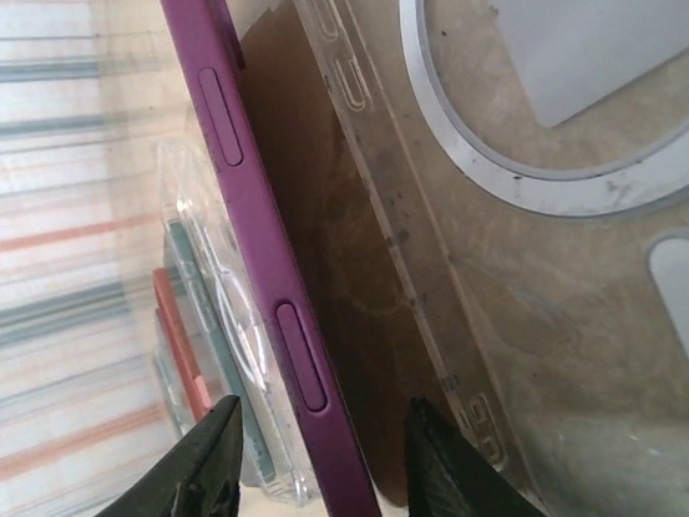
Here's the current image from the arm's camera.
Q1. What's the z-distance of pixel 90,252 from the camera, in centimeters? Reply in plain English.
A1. Pixel 90,252 appears at a camera distance of 82.5 centimeters.

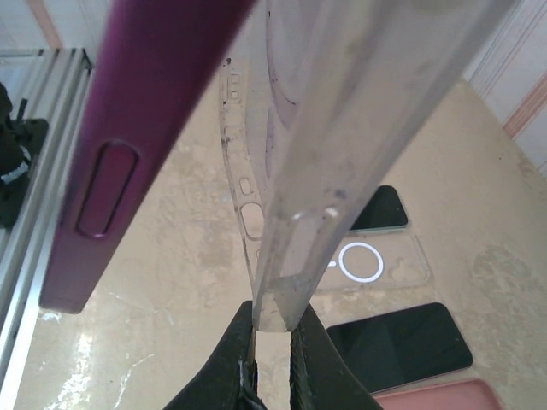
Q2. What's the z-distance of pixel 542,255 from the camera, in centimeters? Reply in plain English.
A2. Pixel 542,255 appears at a camera distance of 43.7 centimeters.

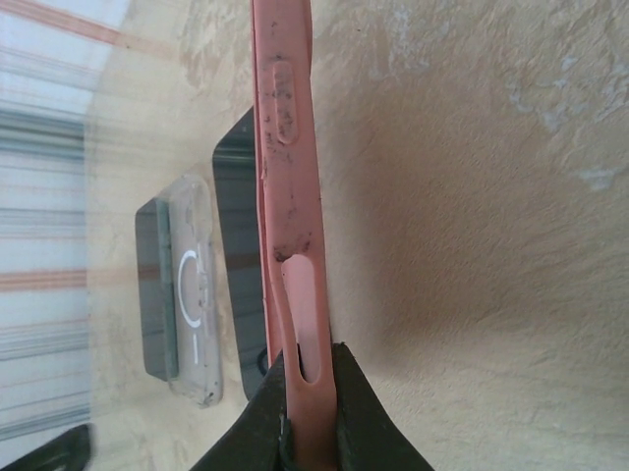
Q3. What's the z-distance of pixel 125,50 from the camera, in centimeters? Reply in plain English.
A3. Pixel 125,50 appears at a camera distance of 44.5 centimeters.

